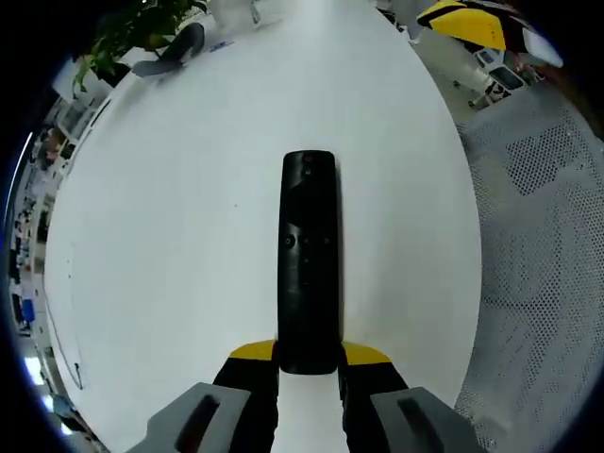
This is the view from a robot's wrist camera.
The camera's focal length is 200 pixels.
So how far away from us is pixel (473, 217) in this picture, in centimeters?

About 13.2 cm.

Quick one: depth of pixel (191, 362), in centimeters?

About 12.5 cm.

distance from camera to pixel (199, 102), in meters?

About 0.176 m.

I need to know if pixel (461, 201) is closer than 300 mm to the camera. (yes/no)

Yes.

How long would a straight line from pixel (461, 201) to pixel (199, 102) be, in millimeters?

About 310 mm.

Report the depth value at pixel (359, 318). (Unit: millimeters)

About 127 mm.

